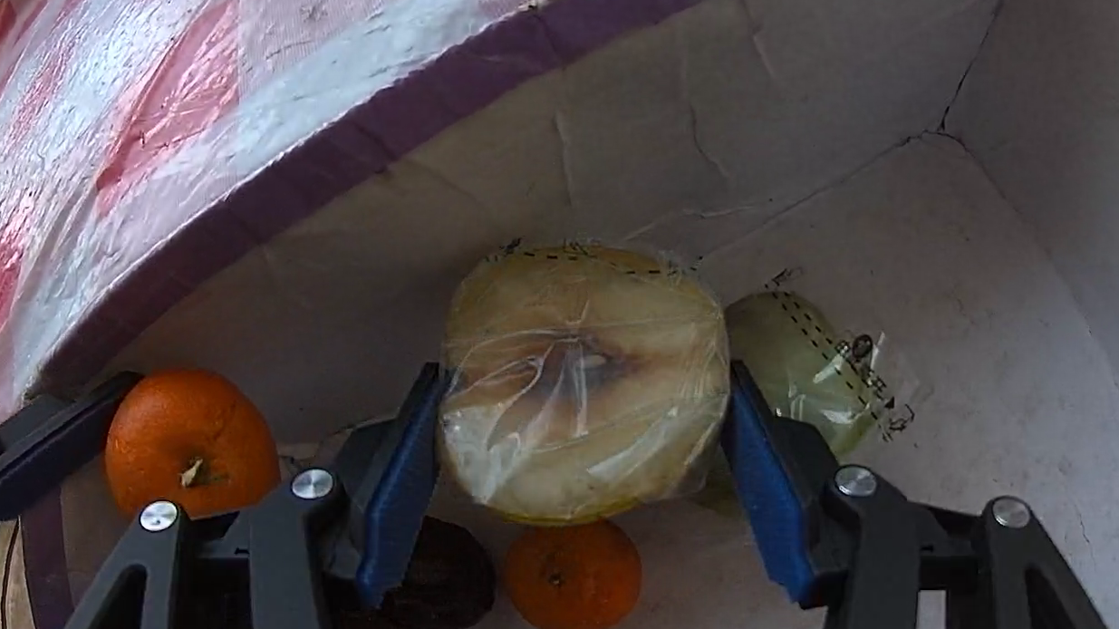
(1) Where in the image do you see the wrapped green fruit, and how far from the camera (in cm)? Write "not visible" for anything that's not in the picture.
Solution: [815, 375], 12.1 cm
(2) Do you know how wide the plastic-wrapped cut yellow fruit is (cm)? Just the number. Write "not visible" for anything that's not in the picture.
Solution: 5.5
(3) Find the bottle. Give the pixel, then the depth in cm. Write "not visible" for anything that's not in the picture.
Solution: not visible
